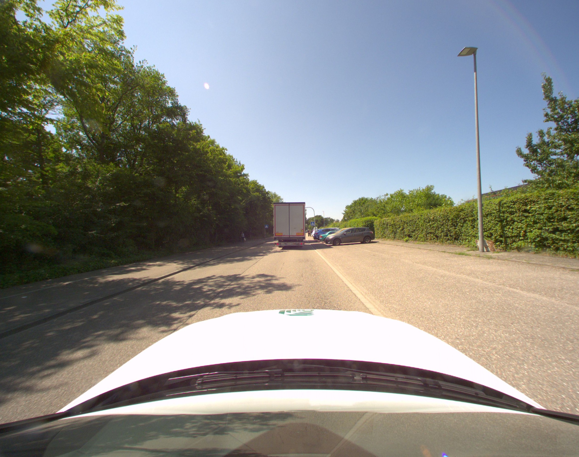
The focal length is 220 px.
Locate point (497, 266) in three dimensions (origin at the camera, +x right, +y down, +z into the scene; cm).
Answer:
(630, 119, 669)

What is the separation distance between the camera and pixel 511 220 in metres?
8.61

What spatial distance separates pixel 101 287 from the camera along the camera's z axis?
22.7ft

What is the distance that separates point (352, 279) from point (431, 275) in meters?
2.23

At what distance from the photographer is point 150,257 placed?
1380 centimetres

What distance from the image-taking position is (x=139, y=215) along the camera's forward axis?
14846 mm

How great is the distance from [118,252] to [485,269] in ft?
54.9

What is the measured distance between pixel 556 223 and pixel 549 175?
2741 millimetres

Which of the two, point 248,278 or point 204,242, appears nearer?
point 248,278

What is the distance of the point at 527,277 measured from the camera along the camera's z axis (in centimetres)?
525

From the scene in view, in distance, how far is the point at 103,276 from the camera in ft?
28.2

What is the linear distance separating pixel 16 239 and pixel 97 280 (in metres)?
2.47

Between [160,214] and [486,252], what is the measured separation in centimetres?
1941

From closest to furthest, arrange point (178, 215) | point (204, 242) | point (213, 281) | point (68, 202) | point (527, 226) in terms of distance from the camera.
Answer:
1. point (213, 281)
2. point (527, 226)
3. point (68, 202)
4. point (178, 215)
5. point (204, 242)

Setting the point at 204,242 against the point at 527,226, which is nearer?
the point at 527,226

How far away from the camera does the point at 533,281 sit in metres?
4.84

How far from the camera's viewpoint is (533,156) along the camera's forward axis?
933cm

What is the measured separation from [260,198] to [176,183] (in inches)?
1044

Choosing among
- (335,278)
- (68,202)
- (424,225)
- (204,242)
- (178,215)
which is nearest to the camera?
(335,278)

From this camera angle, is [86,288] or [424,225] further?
[424,225]

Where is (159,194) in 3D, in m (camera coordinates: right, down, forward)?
(-9.21, -2.20, 14.84)

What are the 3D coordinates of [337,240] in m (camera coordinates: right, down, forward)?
(3.87, 1.18, 18.92)

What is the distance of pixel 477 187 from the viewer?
8959 millimetres
